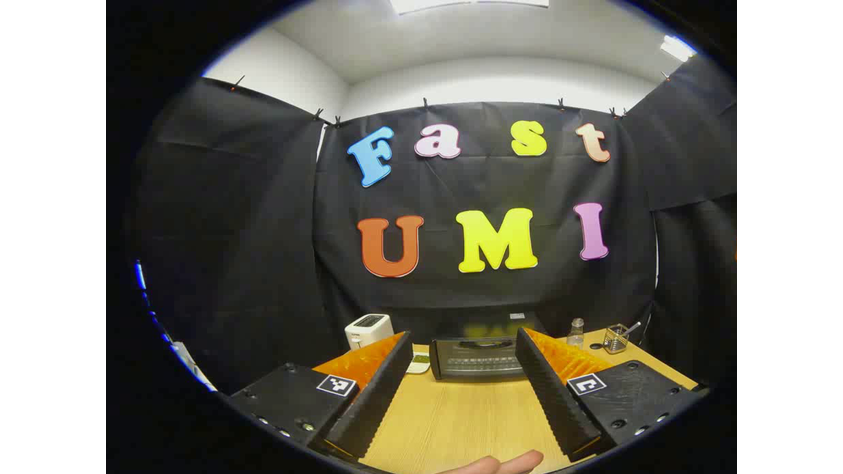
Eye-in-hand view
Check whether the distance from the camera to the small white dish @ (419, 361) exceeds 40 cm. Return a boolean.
True

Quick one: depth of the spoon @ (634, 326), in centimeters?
36.8 cm

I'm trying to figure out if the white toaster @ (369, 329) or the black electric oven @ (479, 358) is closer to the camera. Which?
The black electric oven

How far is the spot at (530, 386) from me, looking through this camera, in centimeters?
40.3 cm

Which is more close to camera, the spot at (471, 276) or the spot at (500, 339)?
The spot at (500, 339)

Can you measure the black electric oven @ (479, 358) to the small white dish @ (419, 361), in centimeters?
26.1 cm

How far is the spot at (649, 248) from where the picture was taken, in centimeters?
61.1 cm

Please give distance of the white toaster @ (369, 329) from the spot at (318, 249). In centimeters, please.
49.5 cm

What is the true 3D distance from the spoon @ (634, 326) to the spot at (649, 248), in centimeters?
57.1 cm

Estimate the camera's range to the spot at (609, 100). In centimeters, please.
75.0 cm

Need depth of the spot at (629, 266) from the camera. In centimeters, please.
64.2 cm

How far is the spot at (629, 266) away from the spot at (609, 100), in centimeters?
126.1 cm

